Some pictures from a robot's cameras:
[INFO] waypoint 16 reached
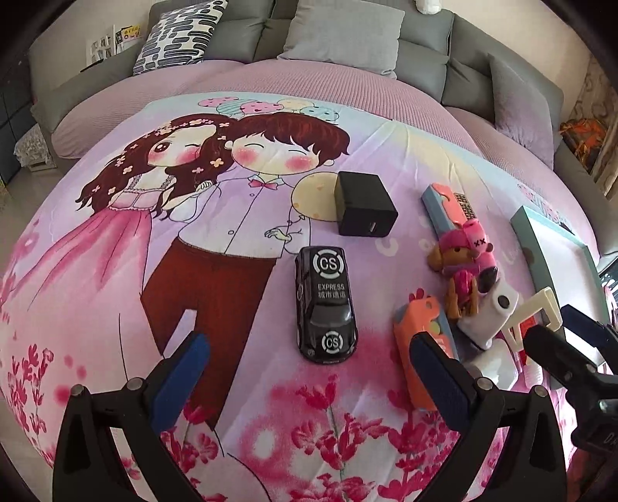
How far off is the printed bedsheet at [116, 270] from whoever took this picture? Estimated at 134 millimetres.
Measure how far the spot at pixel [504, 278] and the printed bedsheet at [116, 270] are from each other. Somewhere around 347 millimetres.
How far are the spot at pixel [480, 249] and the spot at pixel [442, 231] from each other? I get 54 millimetres.
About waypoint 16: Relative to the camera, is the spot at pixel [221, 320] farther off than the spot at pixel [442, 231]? No.
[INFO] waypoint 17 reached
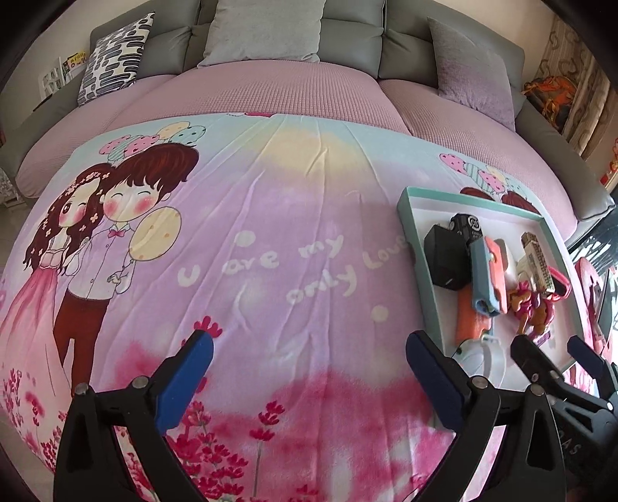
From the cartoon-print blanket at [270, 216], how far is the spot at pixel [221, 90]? About 418 millimetres, straight-line.
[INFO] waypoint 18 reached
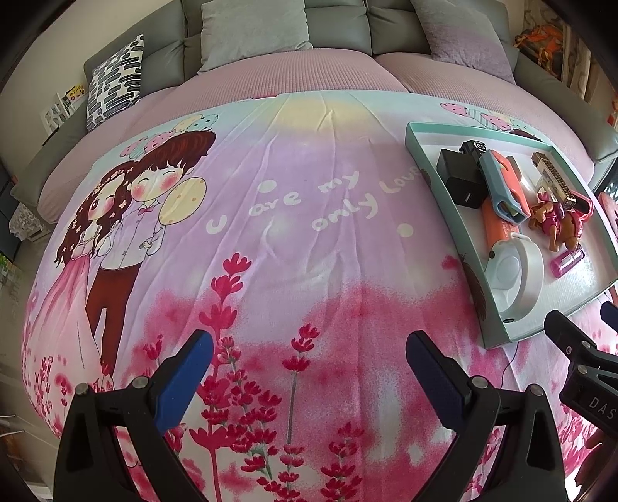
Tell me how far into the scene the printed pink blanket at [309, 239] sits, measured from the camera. 186 millimetres or so.
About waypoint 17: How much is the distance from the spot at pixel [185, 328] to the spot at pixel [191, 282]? About 41 millimetres, straight-line.
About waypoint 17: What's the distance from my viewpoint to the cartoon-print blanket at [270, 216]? It's roughly 224 millimetres from the lens.
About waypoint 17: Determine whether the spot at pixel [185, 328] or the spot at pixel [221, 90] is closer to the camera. The spot at pixel [185, 328] is the nearer one.
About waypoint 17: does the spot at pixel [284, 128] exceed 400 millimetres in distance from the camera No.
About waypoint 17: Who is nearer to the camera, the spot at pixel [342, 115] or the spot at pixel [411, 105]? The spot at pixel [342, 115] is closest.
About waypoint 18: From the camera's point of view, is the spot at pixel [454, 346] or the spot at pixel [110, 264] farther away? The spot at pixel [110, 264], it's more distant.
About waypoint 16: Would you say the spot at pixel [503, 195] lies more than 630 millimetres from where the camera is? No.
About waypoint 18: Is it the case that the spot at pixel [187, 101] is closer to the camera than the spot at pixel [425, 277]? No.
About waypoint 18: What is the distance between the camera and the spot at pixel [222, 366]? The camera is 144 millimetres from the spot at pixel [222, 366].
